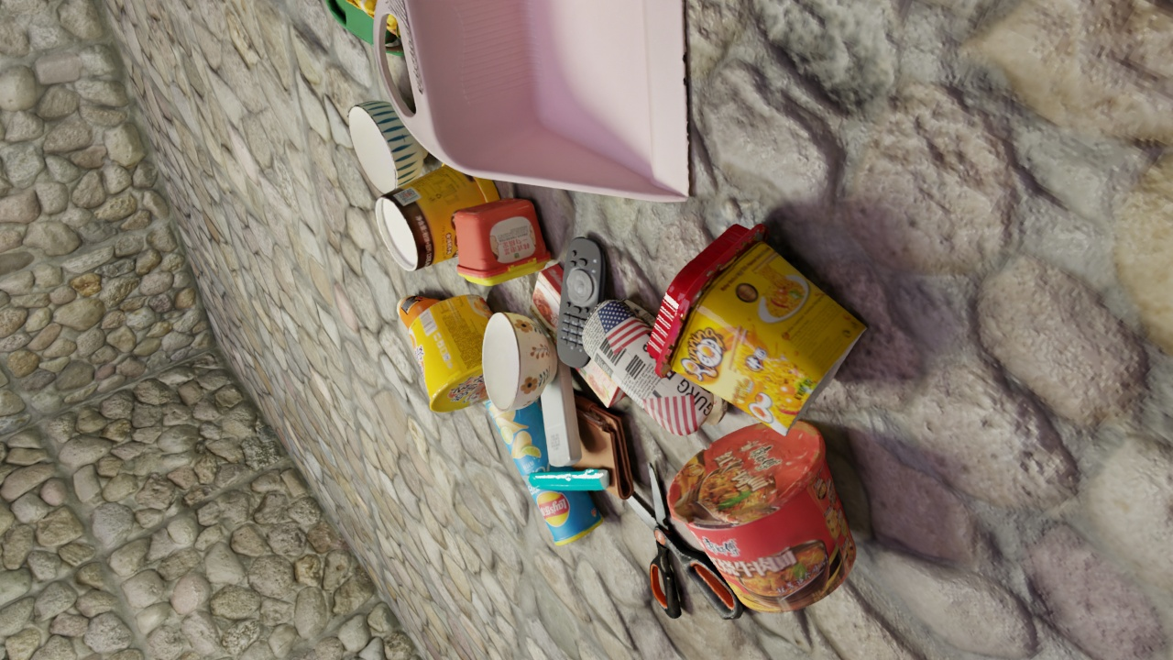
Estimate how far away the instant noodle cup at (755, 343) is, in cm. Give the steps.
Opposite edges: (679, 272), (822, 390)
Actual size across the view ≈ 13.9 cm
Size in the image = √((822 - 679)² + (390 - 272)²) = 185 px
Focal length ≈ 840 px
Depth = focal length × actual size / size in the image = 840 × 13.9 / 185 = 63.1 cm
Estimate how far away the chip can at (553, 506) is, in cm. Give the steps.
Opposite edges: (489, 401), (563, 545)
Actual size across the view ≈ 21.1 cm
Size in the image = √((563 - 489)² + (545 - 401)²) = 162 px
Depth = focal length × actual size / size in the image = 840 × 21.1 / 162 = 109.4 cm
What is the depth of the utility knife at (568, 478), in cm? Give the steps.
Opposite edges: (527, 479), (609, 479)
Actual size across the view ≈ 9.9 cm
Size in the image = 609 - 527 = 82 px
Depth = focal length × actual size / size in the image = 840 × 9.9 / 82 = 101.4 cm
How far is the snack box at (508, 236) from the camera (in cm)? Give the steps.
Opposite edges: (456, 268), (546, 245)
Actual size across the view ≈ 10.0 cm
Size in the image = √((546 - 456)² + (268 - 245)²) = 93 px
Depth = focal length × actual size / size in the image = 840 × 10.0 / 93 = 90.3 cm
